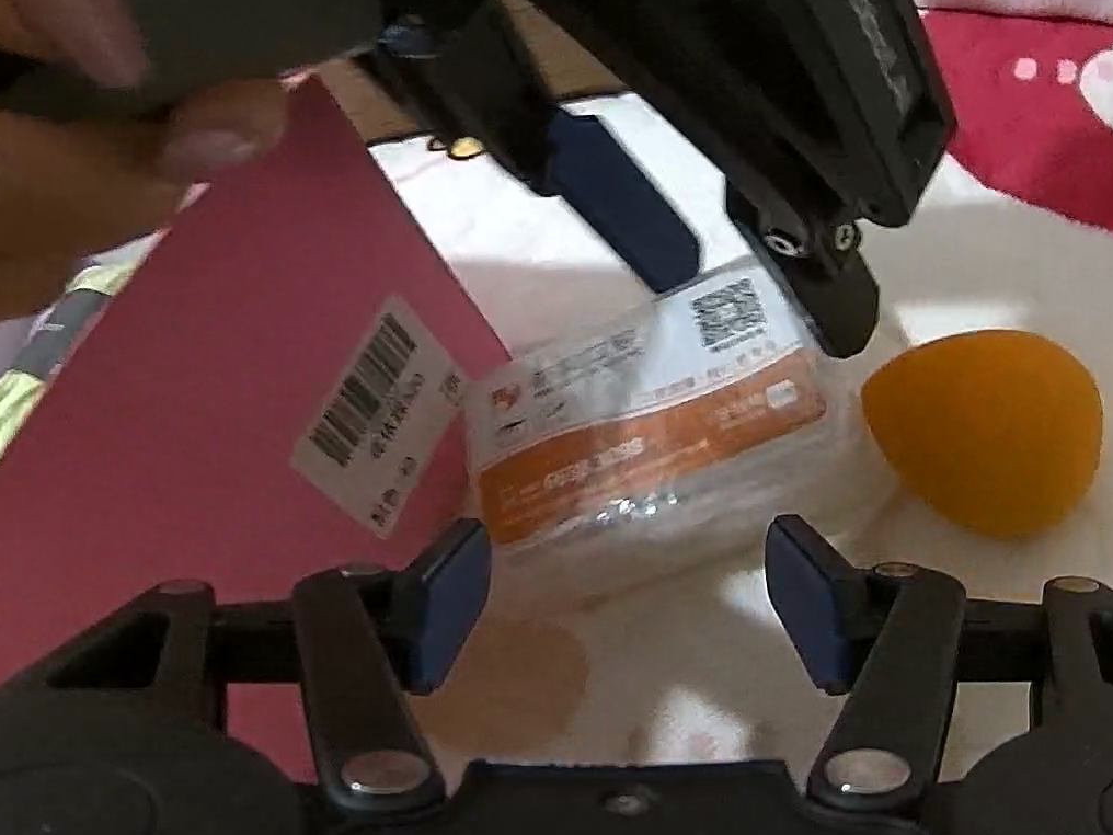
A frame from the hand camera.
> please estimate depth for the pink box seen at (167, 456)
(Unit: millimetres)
Roughly 139 millimetres from the viewpoint.
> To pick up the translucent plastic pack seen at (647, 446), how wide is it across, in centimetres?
5.9 centimetres or so.
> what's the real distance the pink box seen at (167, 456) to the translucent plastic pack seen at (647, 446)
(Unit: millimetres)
Estimated: 98 millimetres.
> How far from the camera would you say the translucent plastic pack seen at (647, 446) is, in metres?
Around 0.170 metres.
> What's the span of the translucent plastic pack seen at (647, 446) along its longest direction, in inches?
Approximately 3.5 inches.
